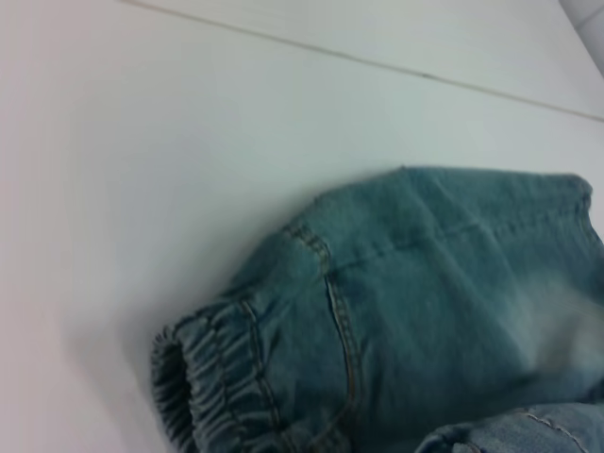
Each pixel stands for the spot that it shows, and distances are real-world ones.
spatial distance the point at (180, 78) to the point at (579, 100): 61.1 centimetres
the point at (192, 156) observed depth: 33.0 centimetres
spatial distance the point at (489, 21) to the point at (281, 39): 38.5 centimetres
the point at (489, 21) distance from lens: 71.0 centimetres
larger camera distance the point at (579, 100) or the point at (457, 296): the point at (579, 100)
